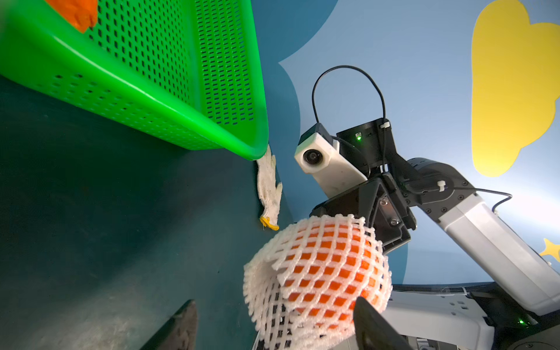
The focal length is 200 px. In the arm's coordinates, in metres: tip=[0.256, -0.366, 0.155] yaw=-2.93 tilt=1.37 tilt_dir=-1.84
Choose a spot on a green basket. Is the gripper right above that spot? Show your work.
Green basket: at (162, 69)
Spot straight below the gripper: (98, 307)
Gap right in the image: about -0.042 m, after correcting for the viewing angle (in raw pixels, the point is right of the landing spot)
Gap up in the image: about 0.224 m
Image right, in the arm's axes = (cos(yaw), sin(yaw)) = (cos(-2.93), sin(-2.93)) = (-0.978, -0.210)
Image up, in the arm's axes = (-sin(yaw), cos(yaw)) = (0.210, -0.978)
Move = gap right * image right + gap up * image up = -0.042 * (-0.978, -0.210) + 0.224 * (0.210, -0.978) = (0.088, -0.210) m
Goal = tip + move = (0.256, -0.366) + (0.088, -0.210) = (0.344, -0.576) m
Distance to move = sqrt(0.088^2 + (-0.210)^2) = 0.228 m
Lined up (within 0.02 m)? 0.228 >= 0.02, so no
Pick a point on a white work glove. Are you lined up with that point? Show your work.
White work glove: at (269, 191)
Spot straight below the gripper: (98, 307)
Gap right in the image: about 0.241 m
Gap up in the image: about 0.227 m
Image right, in the arm's axes = (cos(yaw), sin(yaw)) = (cos(-2.93), sin(-2.93)) = (-0.978, -0.210)
Image up, in the arm's axes = (-sin(yaw), cos(yaw)) = (0.210, -0.978)
Move = gap right * image right + gap up * image up = 0.241 * (-0.978, -0.210) + 0.227 * (0.210, -0.978) = (-0.188, -0.273) m
Goal = tip + move = (0.256, -0.366) + (-0.188, -0.273) = (0.068, -0.639) m
Distance to move = sqrt((-0.188)^2 + (-0.273)^2) = 0.331 m
Lined up (within 0.02 m)? 0.331 >= 0.02, so no
